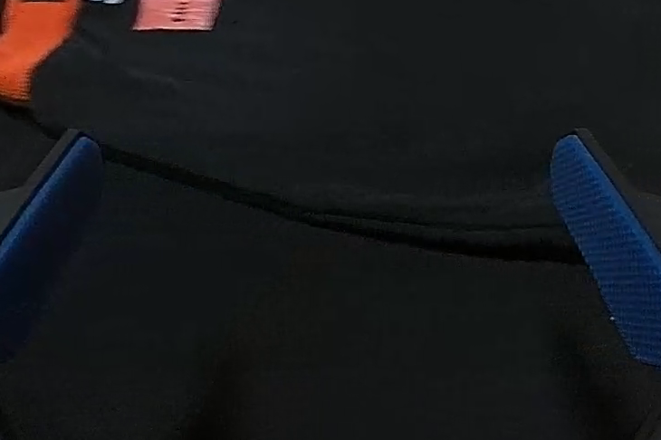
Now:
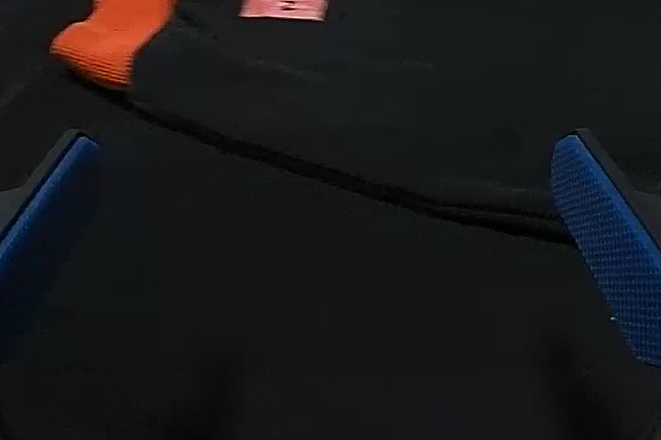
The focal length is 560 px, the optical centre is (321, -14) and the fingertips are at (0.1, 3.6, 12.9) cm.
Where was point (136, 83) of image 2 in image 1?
[36, 100]
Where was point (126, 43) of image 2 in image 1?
[27, 61]
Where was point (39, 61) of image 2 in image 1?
out of view
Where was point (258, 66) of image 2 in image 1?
[148, 79]
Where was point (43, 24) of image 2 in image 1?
out of view
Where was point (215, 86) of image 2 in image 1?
[102, 99]
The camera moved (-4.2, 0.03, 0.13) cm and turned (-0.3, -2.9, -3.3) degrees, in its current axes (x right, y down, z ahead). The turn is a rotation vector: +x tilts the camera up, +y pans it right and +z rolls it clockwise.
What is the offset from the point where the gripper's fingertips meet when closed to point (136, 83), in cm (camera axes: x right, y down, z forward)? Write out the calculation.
In image 1: (36, 100)
Lens distortion: too large to triangulate
Depth by eye ≈ 23.6 cm
Right of the camera ≈ -8.2 cm
Down from the camera ≈ 4.3 cm
Offset = (right, down, depth) − fingertips = (-8.2, 4.3, 23.6) − (0.1, 3.6, 12.9) = (-8.3, 0.7, 10.7) cm
Would closing now pinch that exact spot? no
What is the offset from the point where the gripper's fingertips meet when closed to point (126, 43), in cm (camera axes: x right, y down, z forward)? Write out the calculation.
In image 1: (27, 61)
Lens distortion: too large to triangulate
Depth by eye ≈ 25.2 cm
Right of the camera ≈ -9.2 cm
Down from the camera ≈ 2.7 cm
Offset = (right, down, depth) − fingertips = (-9.2, 2.7, 25.2) − (0.1, 3.6, 12.9) = (-9.3, -0.9, 12.3) cm
Would closing now pinch that exact spot? no
